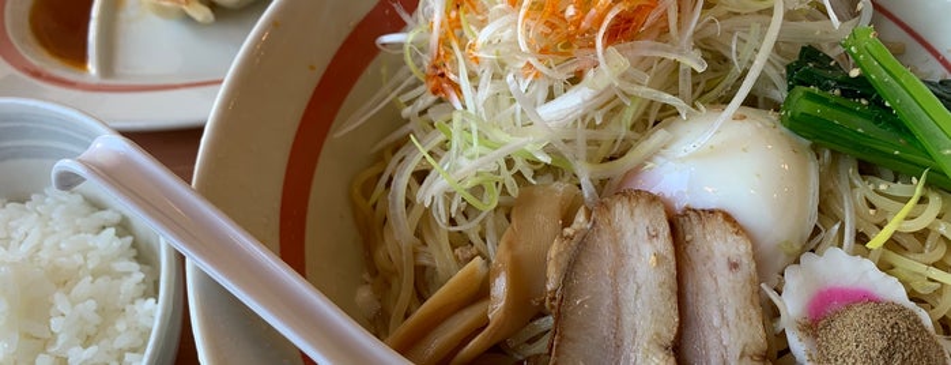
Operator: How far off is the shredded green onion @ (898, 215) from whoever took this picture?
A: 33.4 cm B: 123.6 cm C: 237.6 cm D: 64.3 cm
Robot: A
Operator: Camera distance of the runny egg half?
A: 33.7 cm B: 16.3 cm
Robot: A
Operator: depth of the spot at (856, 170)
A: 35.3 cm B: 62.1 cm
Robot: A
Operator: How far apart are the shredded green onion @ (898, 215) and the runny egg half @ (740, 180) in real space, point to point?
A: 19.1 cm B: 9.1 cm C: 4.4 cm D: 2.1 cm
Robot: C
